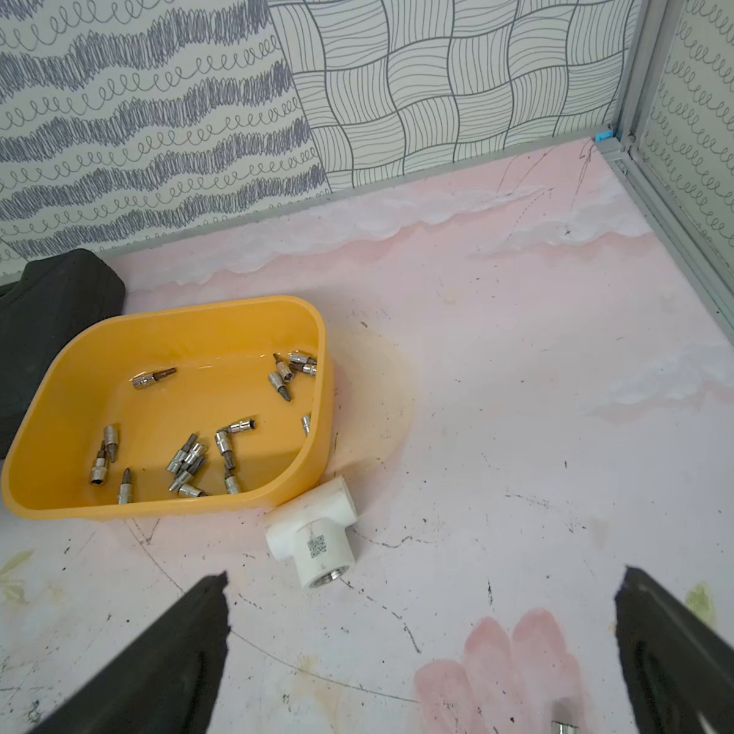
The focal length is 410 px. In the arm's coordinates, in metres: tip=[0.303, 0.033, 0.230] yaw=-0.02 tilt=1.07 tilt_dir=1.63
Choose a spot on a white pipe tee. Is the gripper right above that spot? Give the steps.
White pipe tee: pixel (311, 533)
Where the gripper would land: (461, 639)
Error right in the picture ≈ -0.098 m
Error up in the picture ≈ 0.055 m
Picture right, in the arm's axes = (cos(yaw), sin(yaw)) = (cos(-0.02), sin(-0.02)) = (1.000, -0.020)
Picture up, in the arm's axes = (-sin(yaw), cos(yaw)) = (0.020, 1.000)
Move = error right × picture right + error up × picture up = -0.098 × (1.000, -0.020) + 0.055 × (0.020, 1.000) = (-0.097, 0.057) m
Goal = tip + move = (0.303, 0.033) + (-0.097, 0.057) = (0.206, 0.090) m
Length of the move = √((-0.097)² + 0.057²) = 0.113 m
Lined up (within 0.02 m)? 0.113 ≥ 0.02, so no
